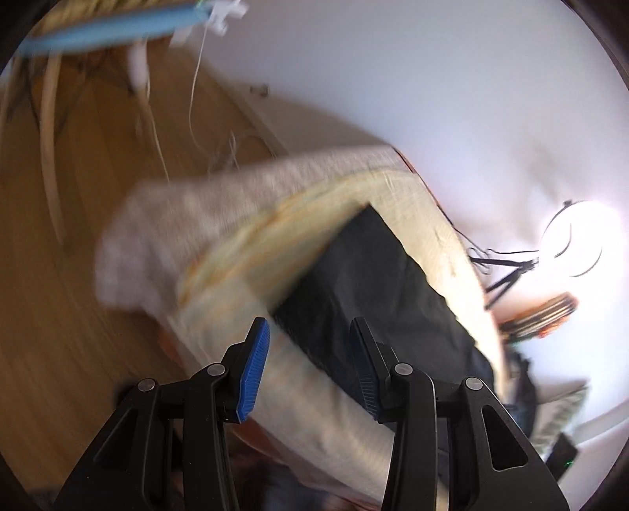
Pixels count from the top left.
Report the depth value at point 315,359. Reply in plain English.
Measured from the camera, point 315,359 is 0.154 m away.
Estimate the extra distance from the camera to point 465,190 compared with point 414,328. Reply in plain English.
The camera's distance to point 465,190 is greater than its distance to point 414,328 by 0.259 m.
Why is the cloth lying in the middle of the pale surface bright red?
It's black, not red.
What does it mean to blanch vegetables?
Boil briefly, then cool in ice water.
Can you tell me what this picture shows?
A black gripper is held over a dark cloth lying on a pale, fabric-covered surface, with a glowing lamp by the wall and a wooden floor to the left.
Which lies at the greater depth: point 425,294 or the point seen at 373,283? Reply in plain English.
Of point 425,294 and the point seen at 373,283, the one sitting further away is point 425,294.
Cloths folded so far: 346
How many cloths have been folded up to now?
346 cloths
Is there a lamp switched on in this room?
Yes, a bright lamp is glowing on the right side.
